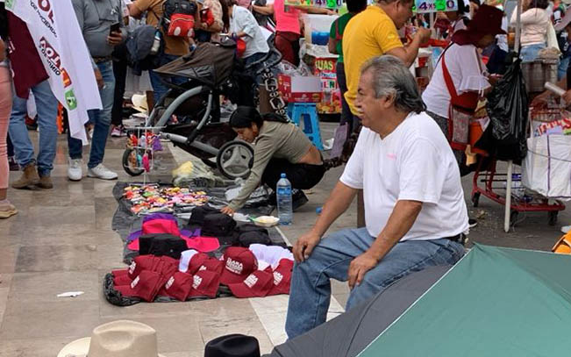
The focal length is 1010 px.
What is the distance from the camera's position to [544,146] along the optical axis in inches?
316

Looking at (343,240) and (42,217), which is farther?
(42,217)

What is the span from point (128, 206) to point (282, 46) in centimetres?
407

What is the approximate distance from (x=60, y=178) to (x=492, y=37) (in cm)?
435

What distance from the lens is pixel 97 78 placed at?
10.1 m

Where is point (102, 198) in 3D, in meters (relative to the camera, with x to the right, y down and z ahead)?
(-1.63, 0.18, 9.10)

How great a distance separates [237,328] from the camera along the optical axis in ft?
19.3

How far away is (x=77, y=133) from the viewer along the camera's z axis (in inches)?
322

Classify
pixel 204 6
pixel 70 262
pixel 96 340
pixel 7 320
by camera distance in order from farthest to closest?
pixel 204 6, pixel 70 262, pixel 7 320, pixel 96 340

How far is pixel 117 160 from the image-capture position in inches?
438

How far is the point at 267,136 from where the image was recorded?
334 inches

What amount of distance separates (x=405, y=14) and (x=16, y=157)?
3.95 meters

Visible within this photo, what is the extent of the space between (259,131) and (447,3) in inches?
91.3

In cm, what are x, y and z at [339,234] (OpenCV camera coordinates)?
(26, 28, 497)

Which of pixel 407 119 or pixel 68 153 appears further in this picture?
pixel 68 153

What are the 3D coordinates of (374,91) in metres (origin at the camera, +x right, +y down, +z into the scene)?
(0.42, -0.41, 4.75)

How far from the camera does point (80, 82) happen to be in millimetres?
7848

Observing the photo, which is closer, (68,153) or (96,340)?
(96,340)

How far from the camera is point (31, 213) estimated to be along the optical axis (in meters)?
8.46

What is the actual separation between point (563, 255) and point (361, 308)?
688mm

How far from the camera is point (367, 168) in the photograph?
4.91 m

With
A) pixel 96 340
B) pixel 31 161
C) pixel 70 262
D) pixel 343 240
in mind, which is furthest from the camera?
pixel 31 161

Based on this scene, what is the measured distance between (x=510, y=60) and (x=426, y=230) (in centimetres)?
367
